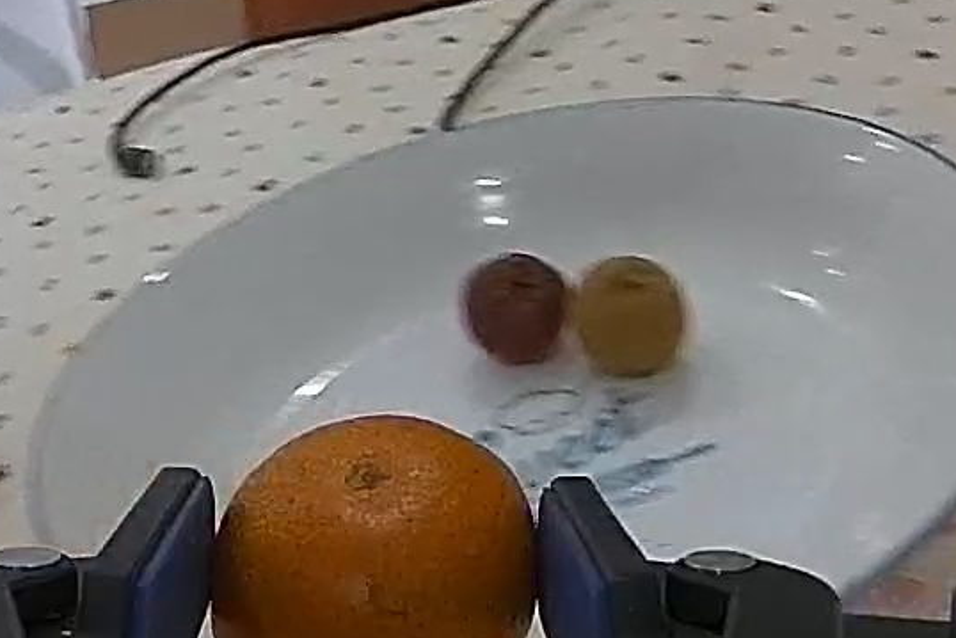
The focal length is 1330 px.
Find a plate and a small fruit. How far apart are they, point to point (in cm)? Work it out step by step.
Plate: pixel (853, 375), depth ~ 26.6 cm
Small fruit: pixel (626, 311), depth ~ 28.8 cm
Difference across the image ~ 4.7 cm
Depth difference = 28.8 - 26.6 = 2.2 cm
Straight-line distance = sqrt(difference across the image**2 + depth difference**2) = sqrt(4.7**2 + 2.2**2) = 5.2 cm
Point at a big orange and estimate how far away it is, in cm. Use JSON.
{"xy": [379, 544], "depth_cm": 11.9}
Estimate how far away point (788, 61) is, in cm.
44.2
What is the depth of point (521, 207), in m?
0.343
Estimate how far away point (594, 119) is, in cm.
34.5
